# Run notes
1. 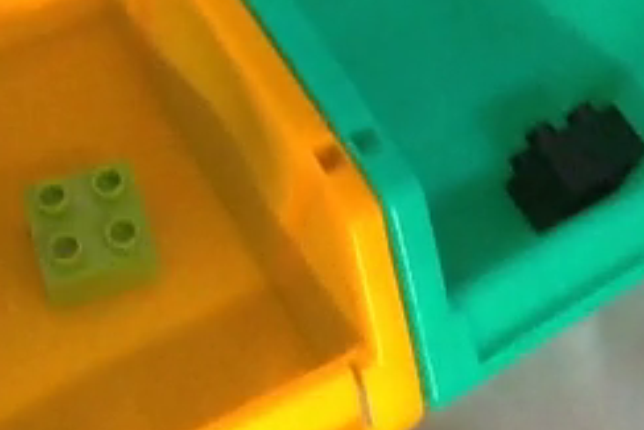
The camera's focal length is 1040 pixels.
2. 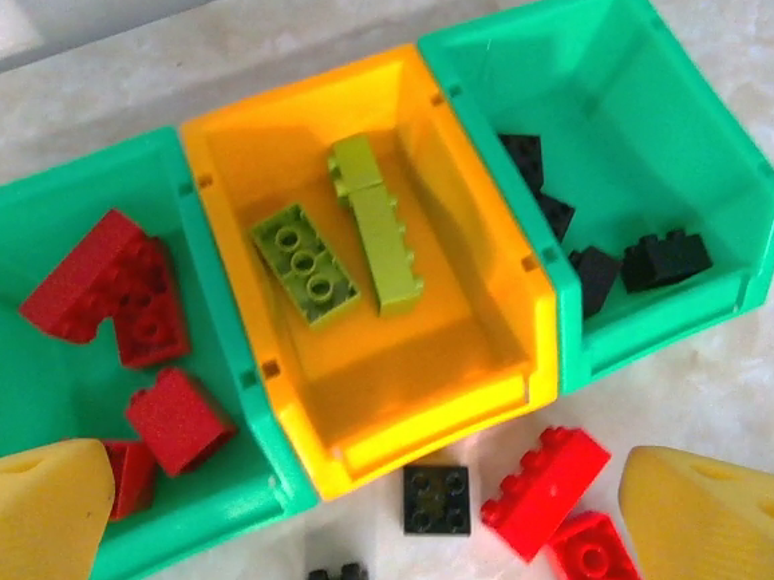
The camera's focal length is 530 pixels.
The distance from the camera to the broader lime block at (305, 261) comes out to 283 mm.
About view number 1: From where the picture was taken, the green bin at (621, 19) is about 314 mm away.
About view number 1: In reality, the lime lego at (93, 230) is 32 mm wide.
